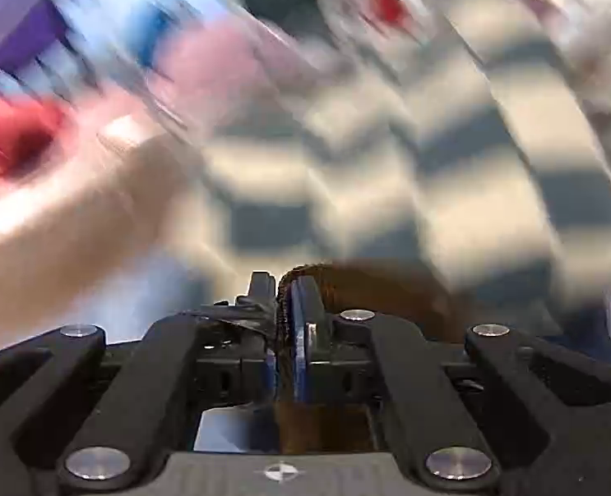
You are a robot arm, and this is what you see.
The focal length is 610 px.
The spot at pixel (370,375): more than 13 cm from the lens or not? no
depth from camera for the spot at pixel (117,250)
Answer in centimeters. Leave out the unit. 130.3
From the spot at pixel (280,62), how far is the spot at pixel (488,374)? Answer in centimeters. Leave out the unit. 131.2
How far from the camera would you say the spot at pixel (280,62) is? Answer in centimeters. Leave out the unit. 131.7
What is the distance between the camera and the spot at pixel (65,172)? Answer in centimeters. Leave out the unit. 122.8
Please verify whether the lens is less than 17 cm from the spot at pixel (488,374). yes
